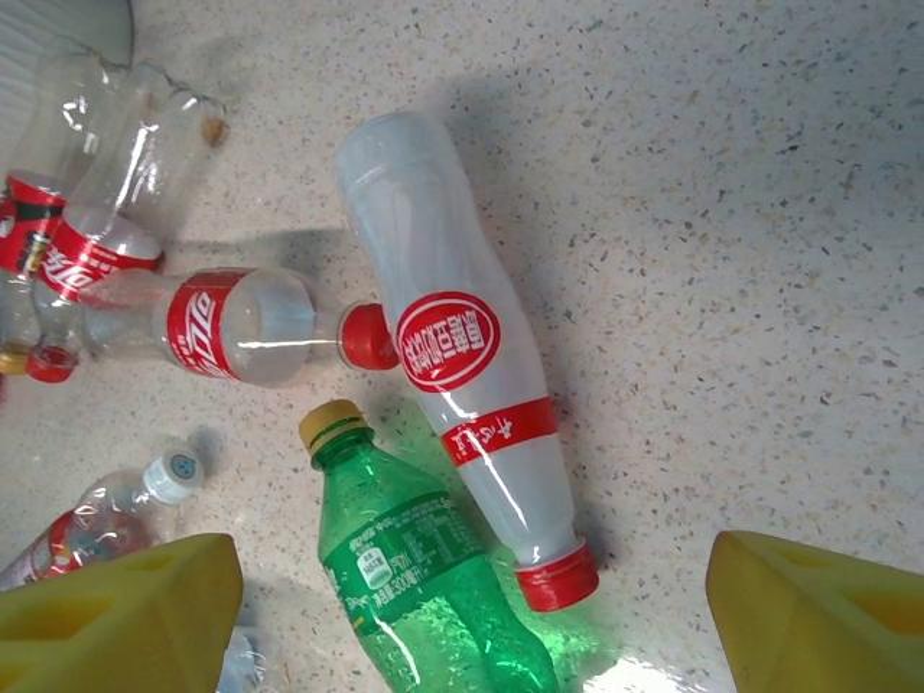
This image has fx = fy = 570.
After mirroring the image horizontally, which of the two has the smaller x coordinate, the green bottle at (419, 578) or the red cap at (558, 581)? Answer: the red cap
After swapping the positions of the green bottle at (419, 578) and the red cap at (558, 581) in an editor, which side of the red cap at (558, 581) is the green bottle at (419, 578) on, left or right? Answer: right
